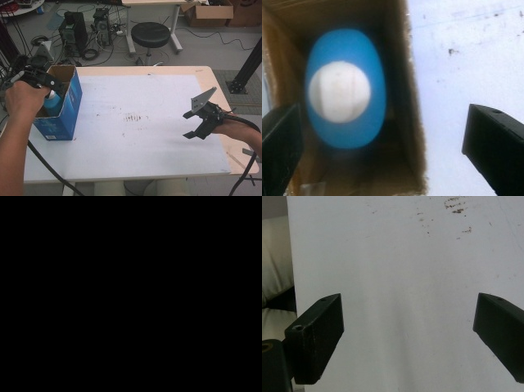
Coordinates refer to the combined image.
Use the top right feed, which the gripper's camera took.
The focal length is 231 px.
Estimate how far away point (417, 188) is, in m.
0.159
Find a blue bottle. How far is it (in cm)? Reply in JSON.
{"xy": [345, 90], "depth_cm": 12.3}
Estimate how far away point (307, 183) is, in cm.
19.2
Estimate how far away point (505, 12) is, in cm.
30.0
